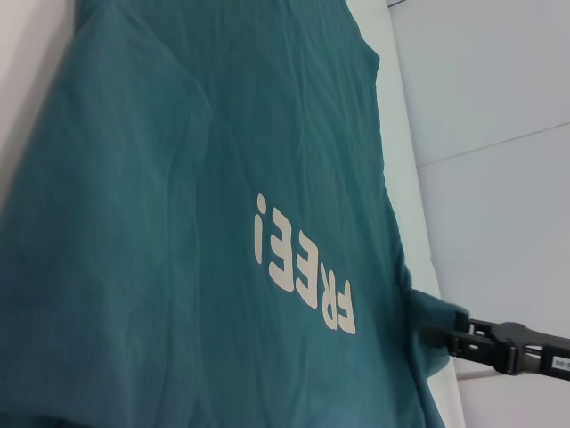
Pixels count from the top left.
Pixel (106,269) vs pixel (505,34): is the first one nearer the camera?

yes

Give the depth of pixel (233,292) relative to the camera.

Approximately 286 millimetres.

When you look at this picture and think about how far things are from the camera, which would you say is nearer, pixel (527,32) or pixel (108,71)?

Pixel (108,71) is in front.

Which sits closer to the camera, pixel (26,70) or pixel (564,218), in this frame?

Pixel (26,70) is the nearer one.

